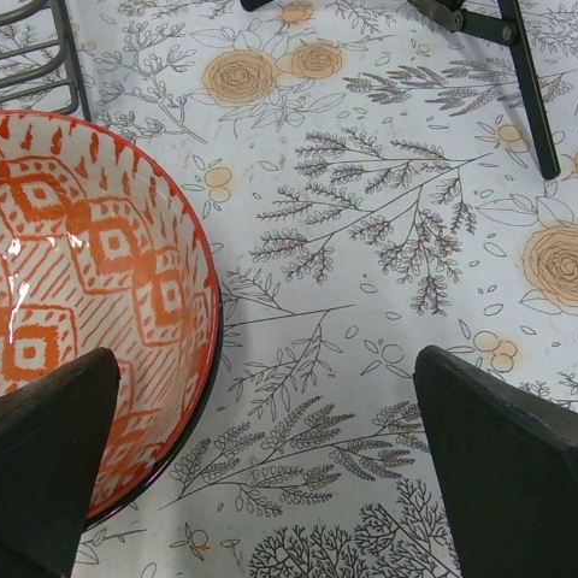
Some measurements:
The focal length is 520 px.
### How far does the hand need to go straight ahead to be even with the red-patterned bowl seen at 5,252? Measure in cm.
4.5

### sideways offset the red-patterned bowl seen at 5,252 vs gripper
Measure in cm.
left by 9.1

